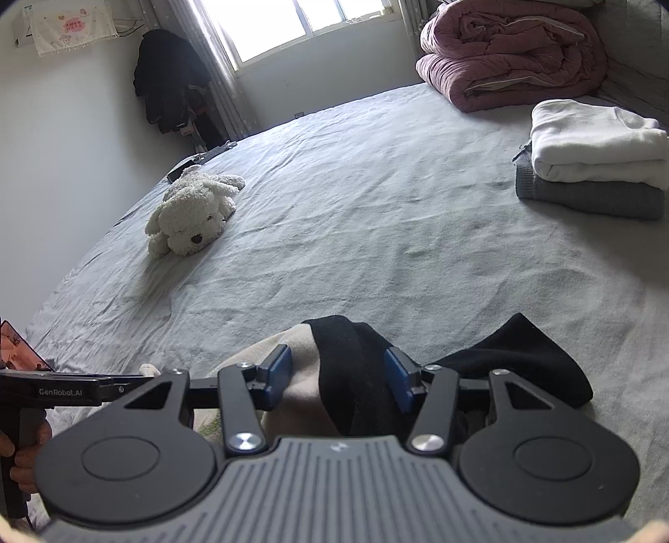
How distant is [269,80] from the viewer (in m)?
2.124

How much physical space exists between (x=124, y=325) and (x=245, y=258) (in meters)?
0.241

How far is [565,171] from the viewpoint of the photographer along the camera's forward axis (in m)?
0.251

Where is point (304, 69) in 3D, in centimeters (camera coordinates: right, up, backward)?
(-25.0, 162.6, -203.1)

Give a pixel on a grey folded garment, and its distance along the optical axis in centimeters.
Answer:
[586, 196], 24.8 centimeters

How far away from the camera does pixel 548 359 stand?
14.9 cm

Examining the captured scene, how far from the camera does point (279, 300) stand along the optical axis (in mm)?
333

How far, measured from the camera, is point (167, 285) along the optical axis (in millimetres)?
469

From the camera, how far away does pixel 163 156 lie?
7.044 feet

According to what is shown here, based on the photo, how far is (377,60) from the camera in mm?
1884

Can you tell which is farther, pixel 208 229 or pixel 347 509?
pixel 208 229

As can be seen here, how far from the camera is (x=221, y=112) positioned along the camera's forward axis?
221.5 cm

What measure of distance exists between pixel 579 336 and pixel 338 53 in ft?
8.068

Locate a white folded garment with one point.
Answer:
(594, 142)

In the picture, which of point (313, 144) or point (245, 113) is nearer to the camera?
point (313, 144)

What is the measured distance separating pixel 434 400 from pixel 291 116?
8.703 feet

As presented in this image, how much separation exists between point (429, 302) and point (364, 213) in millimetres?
192

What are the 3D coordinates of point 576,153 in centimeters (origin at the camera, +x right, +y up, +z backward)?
(24.7, 12.7, -22.9)

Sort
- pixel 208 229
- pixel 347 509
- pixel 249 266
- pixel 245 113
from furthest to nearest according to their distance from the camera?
pixel 245 113
pixel 208 229
pixel 249 266
pixel 347 509
